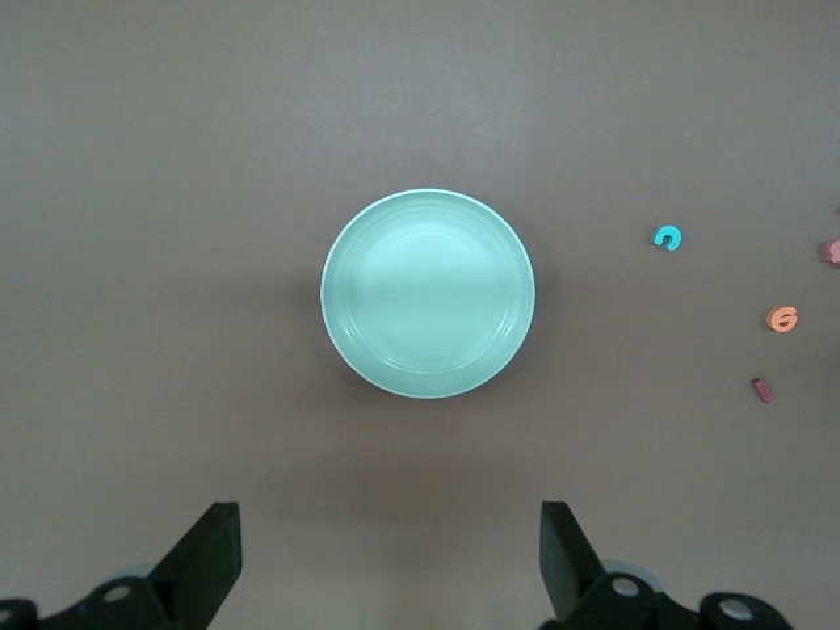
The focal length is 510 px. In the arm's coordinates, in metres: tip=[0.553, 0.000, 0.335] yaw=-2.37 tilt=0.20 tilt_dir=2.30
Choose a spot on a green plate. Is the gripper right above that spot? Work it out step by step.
Green plate: pixel (428, 293)
Spot straight below the gripper: (415, 286)
Gap right in the image ≈ 0.012 m
Gap up in the image ≈ -0.006 m
Image right, in the arm's axes = (cos(yaw), sin(yaw)) = (cos(-2.37), sin(-2.37)) = (-0.717, -0.697)
Image up, in the arm's axes = (-sin(yaw), cos(yaw)) = (0.697, -0.717)
Move = gap right × image right + gap up × image up = 0.012 × (-0.717, -0.697) + (-0.006) × (0.697, -0.717) = (-0.013, -0.004) m
New position = tip + move = (0.553, 0.000) + (-0.013, -0.004) = (0.540, -0.004) m
Distance to move = √((-0.013)² + (-0.004)²) = 0.014 m
Lined up (within 0.02 m)? 0.014 < 0.02, so yes
